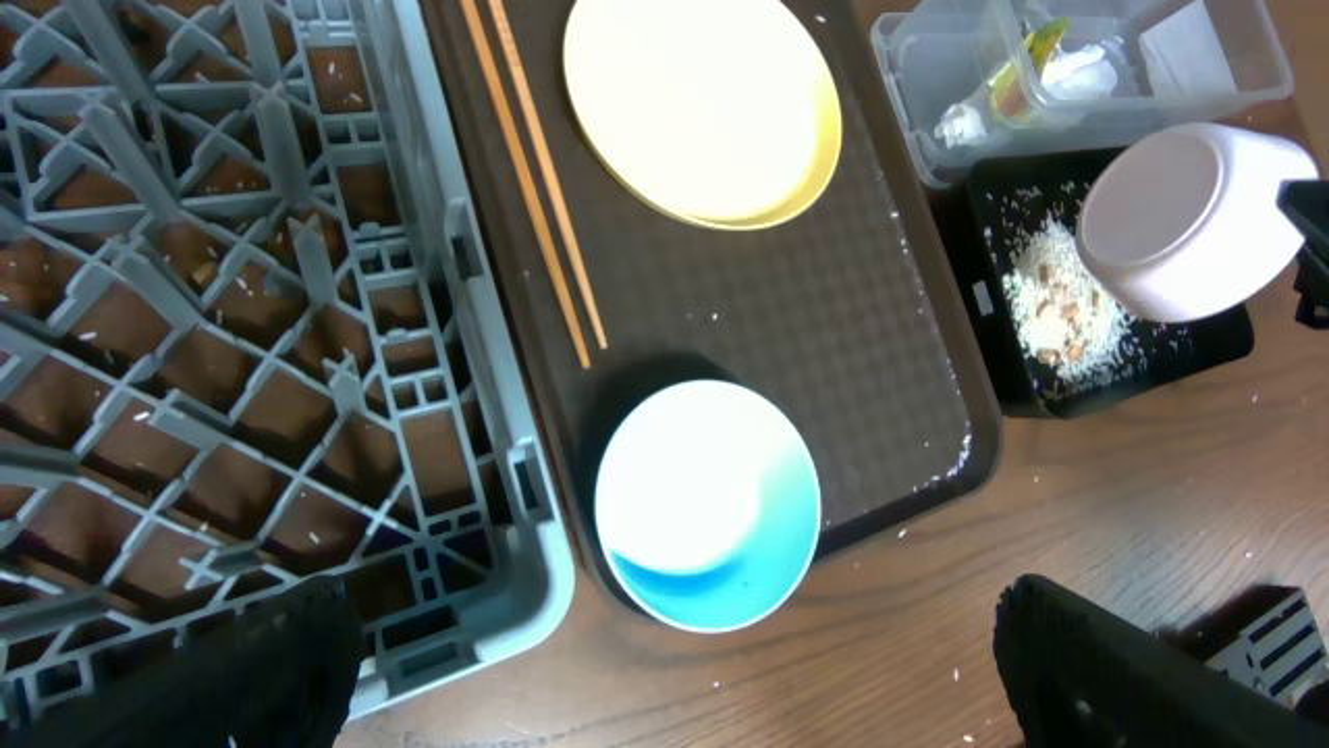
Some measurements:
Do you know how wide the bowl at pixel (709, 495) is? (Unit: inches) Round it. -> About 5 inches.
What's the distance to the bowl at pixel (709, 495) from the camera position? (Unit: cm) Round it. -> About 37 centimeters.
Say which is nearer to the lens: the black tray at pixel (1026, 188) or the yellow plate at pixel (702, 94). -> The yellow plate.
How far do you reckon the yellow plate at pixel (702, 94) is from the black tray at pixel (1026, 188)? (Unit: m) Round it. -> About 0.28 meters.
